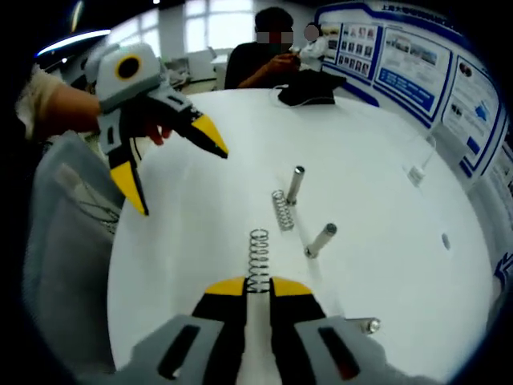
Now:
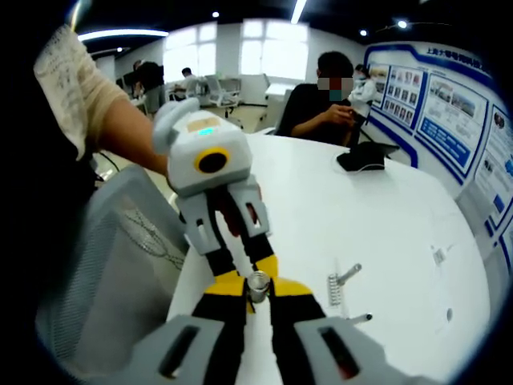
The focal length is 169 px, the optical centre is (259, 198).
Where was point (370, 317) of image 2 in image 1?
[335, 228]
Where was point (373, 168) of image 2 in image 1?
[321, 102]
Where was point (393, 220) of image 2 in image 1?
[350, 142]
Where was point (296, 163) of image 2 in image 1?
[233, 106]
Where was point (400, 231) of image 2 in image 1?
[360, 151]
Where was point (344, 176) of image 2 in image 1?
[287, 110]
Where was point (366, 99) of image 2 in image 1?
[318, 54]
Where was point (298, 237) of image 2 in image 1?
[233, 164]
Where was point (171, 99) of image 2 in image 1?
hidden
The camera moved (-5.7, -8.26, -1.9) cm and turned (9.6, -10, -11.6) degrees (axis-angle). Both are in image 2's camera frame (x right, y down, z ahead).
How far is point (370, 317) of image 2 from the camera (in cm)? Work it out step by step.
In image 1: (335, 228)
Lens distortion: too large to triangulate
Depth ~ 13.3 cm
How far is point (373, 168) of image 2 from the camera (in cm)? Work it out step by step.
In image 1: (321, 102)
Lens distortion: too large to triangulate
Depth ~ 50.6 cm
